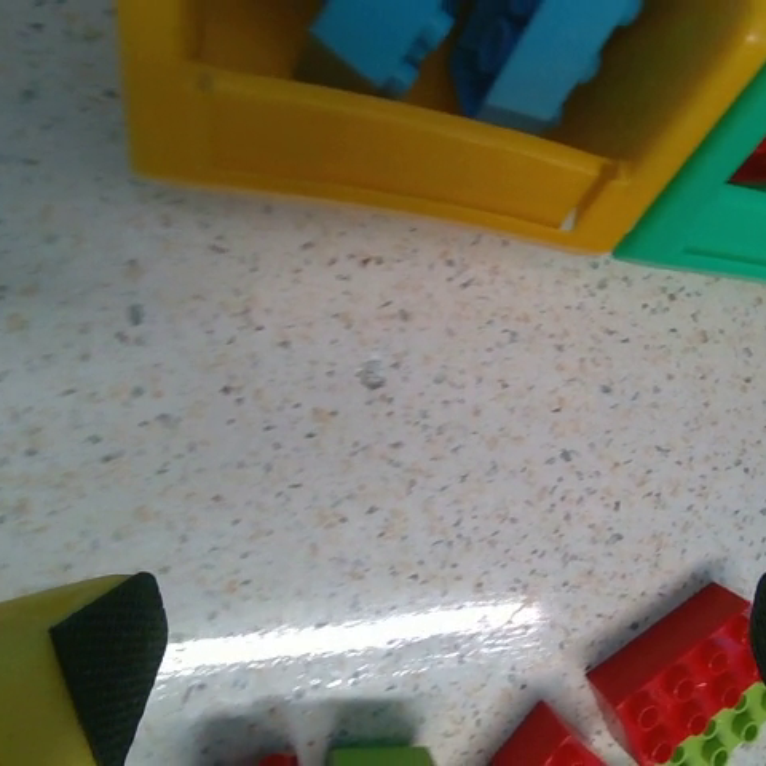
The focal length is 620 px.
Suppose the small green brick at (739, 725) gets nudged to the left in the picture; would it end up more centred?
Yes.

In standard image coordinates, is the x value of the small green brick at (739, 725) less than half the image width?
No.

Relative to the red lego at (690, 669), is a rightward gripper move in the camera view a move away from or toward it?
Toward.

